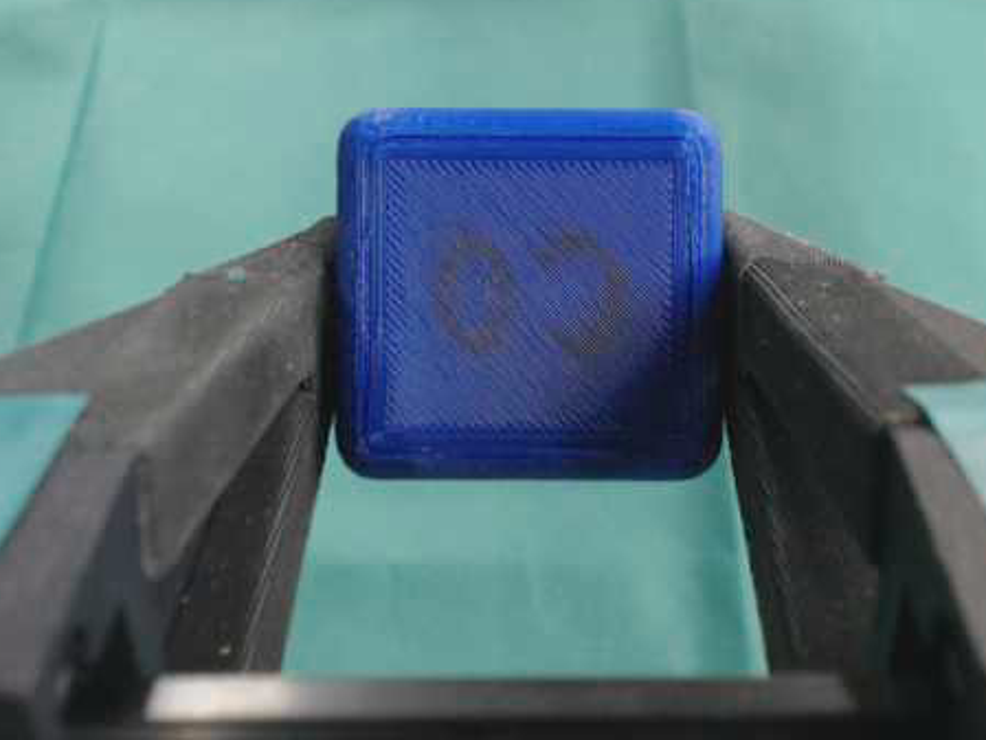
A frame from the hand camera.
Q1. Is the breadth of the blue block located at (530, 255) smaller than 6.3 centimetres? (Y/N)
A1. Y.

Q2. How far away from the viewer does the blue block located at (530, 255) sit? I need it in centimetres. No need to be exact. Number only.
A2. 15

